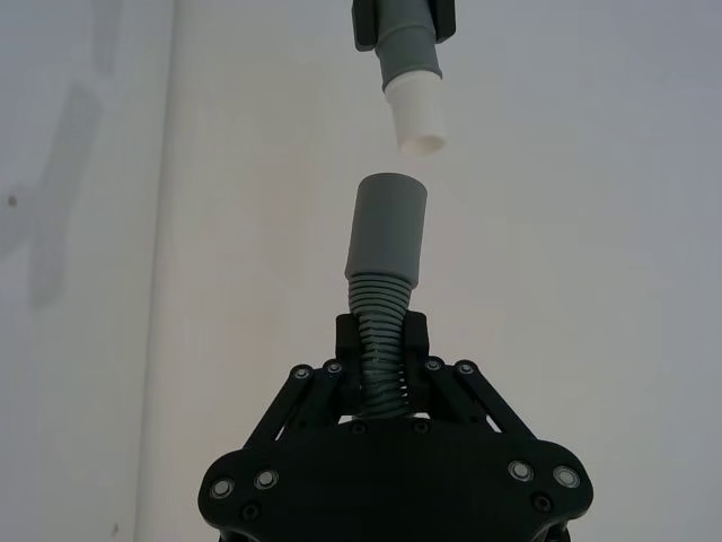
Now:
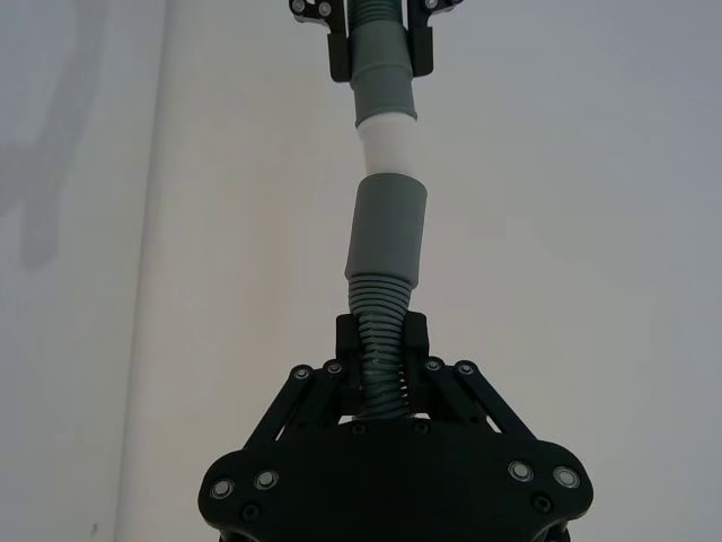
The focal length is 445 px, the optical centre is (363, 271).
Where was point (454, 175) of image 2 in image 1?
[457, 168]
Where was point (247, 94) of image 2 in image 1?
[252, 96]
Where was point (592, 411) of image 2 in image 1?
[605, 395]
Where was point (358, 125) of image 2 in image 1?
[385, 88]
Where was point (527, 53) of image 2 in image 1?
[522, 49]
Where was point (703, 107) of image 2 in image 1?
[694, 95]
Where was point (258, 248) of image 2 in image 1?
[268, 247]
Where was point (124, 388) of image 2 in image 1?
[142, 384]
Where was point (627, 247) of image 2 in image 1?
[630, 232]
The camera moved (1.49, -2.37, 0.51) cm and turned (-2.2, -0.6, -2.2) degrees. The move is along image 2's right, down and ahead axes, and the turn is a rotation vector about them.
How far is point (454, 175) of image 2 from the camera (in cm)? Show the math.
Same point in image 1: (457, 168)
Lens distortion: small
Corrected for the turn = (457, 168) rotated by (2.2, 0.6, 2.2) degrees = (467, 153)
Parallax in y = 153 − 175 = -22 px
Pixels from centre = 153 − 271 = -118 px
Depth = (focal length × move down − pixels from centre × move ahead) ÷ parallax = (445 × (-2.37) − (-118) × 0.51) ÷ (-22) = (-1054.65 − (-60.18)) ÷ (-22) = -994.47 ÷ (-22) = 45.2 cm
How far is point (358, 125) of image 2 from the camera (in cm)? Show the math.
Same point in image 1: (385, 88)
Lens distortion: small
Corrected for the turn = (385, 88) rotated by (2.2, 0.6, 2.2) degrees = (398, 69)
Parallax in y = 69 − 125 = -56 px
Pixels from centre = 69 − 271 = -202 px
Depth = (focal length × move down − pixels from centre × move ahead) ÷ parallax = (445 × (-2.37) − (-202) × 0.51) ÷ (-56) = (-1054.65 − (-103.02)) ÷ (-56) = -951.63 ÷ (-56) = 17.0 cm
